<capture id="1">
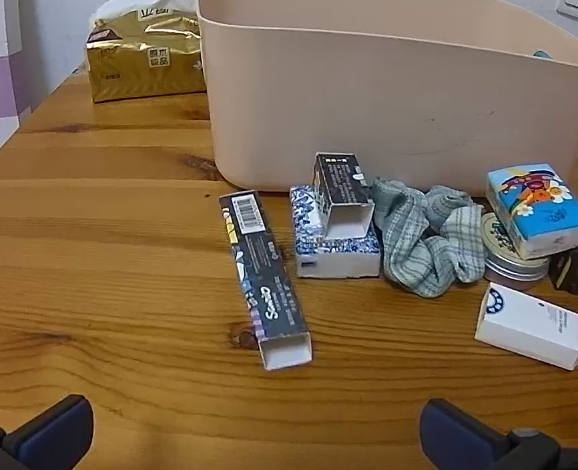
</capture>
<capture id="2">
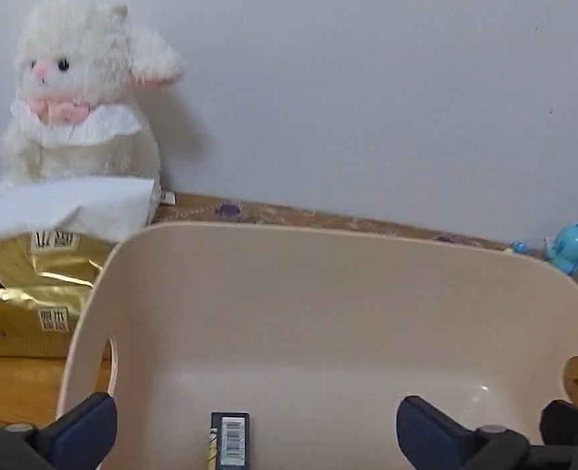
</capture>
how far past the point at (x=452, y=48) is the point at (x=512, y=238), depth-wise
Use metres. 0.119
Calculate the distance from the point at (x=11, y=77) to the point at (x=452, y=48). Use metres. 0.482
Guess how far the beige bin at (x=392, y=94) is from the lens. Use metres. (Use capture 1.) 0.281
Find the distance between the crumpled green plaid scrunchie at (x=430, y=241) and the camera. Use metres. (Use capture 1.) 0.273
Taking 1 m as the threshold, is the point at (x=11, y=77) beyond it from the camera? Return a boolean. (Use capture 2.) False
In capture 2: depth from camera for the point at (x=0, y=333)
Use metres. 0.303
